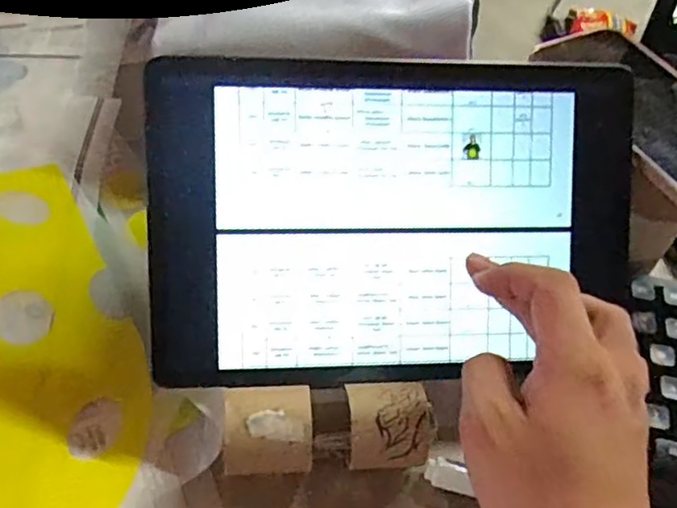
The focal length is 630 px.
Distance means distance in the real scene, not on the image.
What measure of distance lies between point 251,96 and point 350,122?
0.166 feet

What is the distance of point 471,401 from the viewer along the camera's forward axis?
254 millimetres

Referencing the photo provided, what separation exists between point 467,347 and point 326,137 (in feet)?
0.434

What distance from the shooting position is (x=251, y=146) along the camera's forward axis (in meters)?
0.313

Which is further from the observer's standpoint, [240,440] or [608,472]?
[240,440]

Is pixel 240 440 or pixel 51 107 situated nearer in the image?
pixel 240 440

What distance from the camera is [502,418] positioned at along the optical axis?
244 mm

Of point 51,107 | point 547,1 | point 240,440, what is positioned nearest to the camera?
point 240,440

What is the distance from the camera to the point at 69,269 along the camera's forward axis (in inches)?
15.36

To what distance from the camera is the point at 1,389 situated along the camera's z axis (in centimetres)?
34.2

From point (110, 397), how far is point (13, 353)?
2.43 inches

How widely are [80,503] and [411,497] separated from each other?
16.7 cm

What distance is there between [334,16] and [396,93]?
114mm

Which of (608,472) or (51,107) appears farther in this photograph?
(51,107)

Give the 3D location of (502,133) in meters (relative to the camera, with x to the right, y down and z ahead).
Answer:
(0.085, -0.063, 0.327)

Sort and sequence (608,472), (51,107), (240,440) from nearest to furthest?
(608,472)
(240,440)
(51,107)

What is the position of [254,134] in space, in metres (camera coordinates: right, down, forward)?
(-0.042, -0.059, 0.312)

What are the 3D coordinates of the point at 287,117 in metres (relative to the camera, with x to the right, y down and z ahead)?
(-0.025, -0.068, 0.313)

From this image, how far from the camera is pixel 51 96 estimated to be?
485mm

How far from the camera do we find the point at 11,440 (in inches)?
12.90

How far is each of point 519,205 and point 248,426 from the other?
17.7 cm

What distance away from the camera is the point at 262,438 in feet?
0.988

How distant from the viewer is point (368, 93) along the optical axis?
12.49 inches
